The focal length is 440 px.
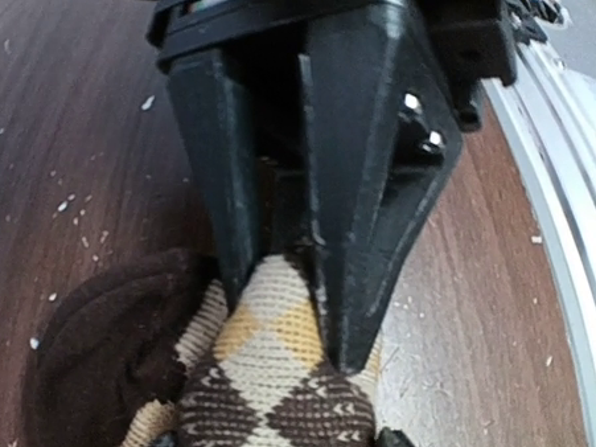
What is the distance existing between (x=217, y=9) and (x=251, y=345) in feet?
0.275

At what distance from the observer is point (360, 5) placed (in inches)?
3.25

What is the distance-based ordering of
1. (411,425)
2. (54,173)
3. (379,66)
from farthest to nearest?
(54,173), (411,425), (379,66)

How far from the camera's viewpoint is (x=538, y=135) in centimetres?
23.1

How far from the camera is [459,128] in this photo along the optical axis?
118mm

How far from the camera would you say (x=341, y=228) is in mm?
89

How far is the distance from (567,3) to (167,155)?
0.478 metres

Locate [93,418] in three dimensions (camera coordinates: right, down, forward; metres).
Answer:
(-0.053, 0.051, 0.100)

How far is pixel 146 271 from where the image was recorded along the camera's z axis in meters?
0.123

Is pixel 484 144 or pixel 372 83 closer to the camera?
pixel 372 83

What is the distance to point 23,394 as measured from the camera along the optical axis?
108 millimetres

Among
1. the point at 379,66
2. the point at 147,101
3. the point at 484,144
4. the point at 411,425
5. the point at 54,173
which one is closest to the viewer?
the point at 379,66

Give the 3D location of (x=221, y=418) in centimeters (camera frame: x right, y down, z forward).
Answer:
(-1.5, 3.8, 7.9)

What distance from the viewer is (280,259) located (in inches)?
3.96

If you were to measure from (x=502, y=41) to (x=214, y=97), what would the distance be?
73mm

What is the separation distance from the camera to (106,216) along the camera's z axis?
14.7 cm

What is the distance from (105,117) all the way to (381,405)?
15.4cm

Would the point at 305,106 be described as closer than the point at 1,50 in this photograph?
Yes

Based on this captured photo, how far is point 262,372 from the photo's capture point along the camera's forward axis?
0.085 meters

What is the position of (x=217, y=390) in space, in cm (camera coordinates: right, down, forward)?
(-1.6, 3.4, 8.4)

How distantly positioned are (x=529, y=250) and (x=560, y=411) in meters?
0.072

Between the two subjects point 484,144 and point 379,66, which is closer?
point 379,66

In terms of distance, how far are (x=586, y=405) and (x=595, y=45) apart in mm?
362
